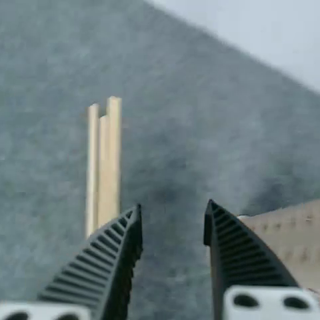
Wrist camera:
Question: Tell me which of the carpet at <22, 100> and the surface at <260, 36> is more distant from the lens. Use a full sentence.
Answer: Ranking the carpet at <22, 100> and the surface at <260, 36> by depth, the farther comes out as the surface at <260, 36>.

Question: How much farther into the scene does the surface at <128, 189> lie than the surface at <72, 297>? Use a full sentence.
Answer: The additional distance from the camera to the surface at <128, 189>, beyond the surface at <72, 297>, is 7.0in.

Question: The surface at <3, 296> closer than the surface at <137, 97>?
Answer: yes

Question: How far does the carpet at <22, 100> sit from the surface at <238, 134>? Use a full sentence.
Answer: The 3D distance between the surface at <238, 134> and the carpet at <22, 100> comes to 7.8in.

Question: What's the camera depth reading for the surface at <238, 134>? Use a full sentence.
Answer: From the look of it, the surface at <238, 134> is 11.6in from the camera.

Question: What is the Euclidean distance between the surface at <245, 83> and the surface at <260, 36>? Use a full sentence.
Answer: The Euclidean distance from the surface at <245, 83> to the surface at <260, 36> measures 3.4in.

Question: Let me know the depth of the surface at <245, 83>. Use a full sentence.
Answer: Seen from the camera, the surface at <245, 83> lies at a depth of 12.5in.

